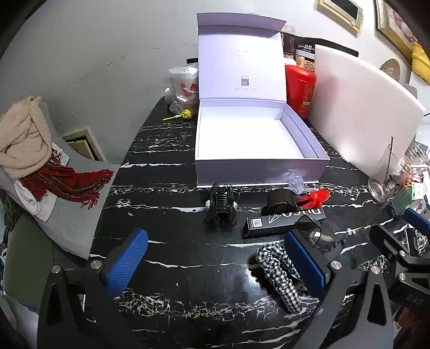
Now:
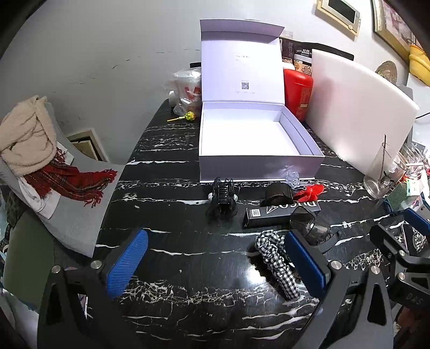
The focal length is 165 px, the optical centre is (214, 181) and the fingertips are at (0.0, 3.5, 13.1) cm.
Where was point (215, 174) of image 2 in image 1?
[213, 179]
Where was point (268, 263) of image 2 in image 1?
[270, 278]
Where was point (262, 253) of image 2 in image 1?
[264, 267]
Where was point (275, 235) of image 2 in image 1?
[278, 248]
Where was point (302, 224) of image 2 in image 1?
[306, 233]
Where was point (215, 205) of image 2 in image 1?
[214, 214]
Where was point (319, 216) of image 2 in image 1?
[323, 223]
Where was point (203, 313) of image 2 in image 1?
[201, 327]
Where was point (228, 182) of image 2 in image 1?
[227, 187]
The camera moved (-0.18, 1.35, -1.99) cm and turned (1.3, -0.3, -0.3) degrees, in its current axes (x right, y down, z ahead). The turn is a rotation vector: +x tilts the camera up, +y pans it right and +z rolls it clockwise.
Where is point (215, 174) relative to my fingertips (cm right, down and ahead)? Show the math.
In image 1: (213, 179)
Lens distortion: small
Corrected for the turn = (213, 179) rotated by (-1.3, 0.3, 0.3) degrees = (214, 183)
Disparity in y = 183 − 174 = 9 px, too small to triangulate
Depth ≈ 27.2 cm
Right of the camera = (x − centre x) × depth ÷ focal length = (215 − 214) × 27.2 ÷ 165 = 0.2 cm
Down from the camera = (y − centre y) × depth ÷ focal length = (174 − 181) × 27.2 ÷ 165 = -1.2 cm
From the fingertips = (right, down, depth) − fingertips = (0.2, -1.2, 27.2) − (0.0, 3.5, 13.1) = (0.2, -4.7, 14.1) cm
Is that point where the fingertips would close? no
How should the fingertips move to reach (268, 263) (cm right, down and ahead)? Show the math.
In image 1: (270, 278)
Lens distortion: too large to triangulate
Depth ≈ 16.7 cm
Right of the camera ≈ 6.3 cm
Down from the camera ≈ 9.5 cm
From the fingertips = (right, down, depth) − fingertips = (6.3, 9.5, 16.7) − (0.0, 3.5, 13.1) = (6.3, 6.0, 3.6) cm
Is that point where the fingertips would close? no
